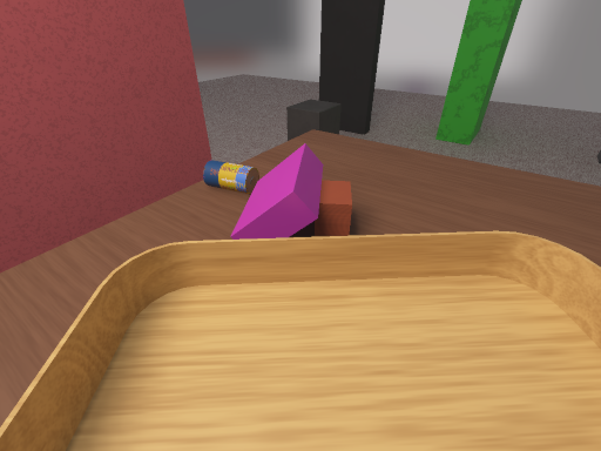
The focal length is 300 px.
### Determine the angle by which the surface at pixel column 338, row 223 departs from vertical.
0 degrees

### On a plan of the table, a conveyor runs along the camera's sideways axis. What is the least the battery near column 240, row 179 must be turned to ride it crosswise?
67 degrees

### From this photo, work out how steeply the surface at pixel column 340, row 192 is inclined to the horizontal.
0 degrees

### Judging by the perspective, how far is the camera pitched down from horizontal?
34 degrees

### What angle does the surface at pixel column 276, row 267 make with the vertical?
0 degrees

